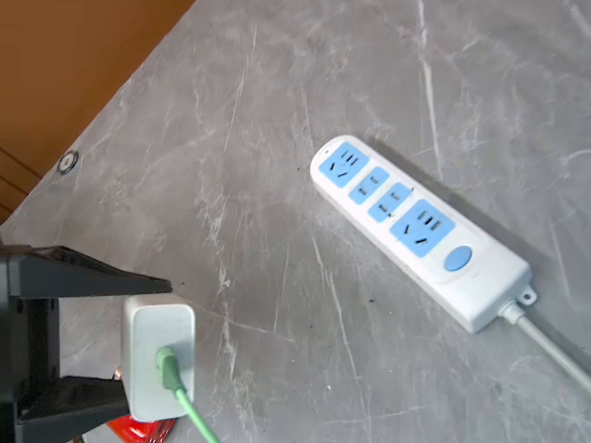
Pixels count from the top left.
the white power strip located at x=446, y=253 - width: 5.4 cm
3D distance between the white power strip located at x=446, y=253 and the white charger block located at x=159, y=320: 20.0 cm
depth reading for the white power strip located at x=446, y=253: 29.7 cm
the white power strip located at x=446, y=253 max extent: 18.9 cm
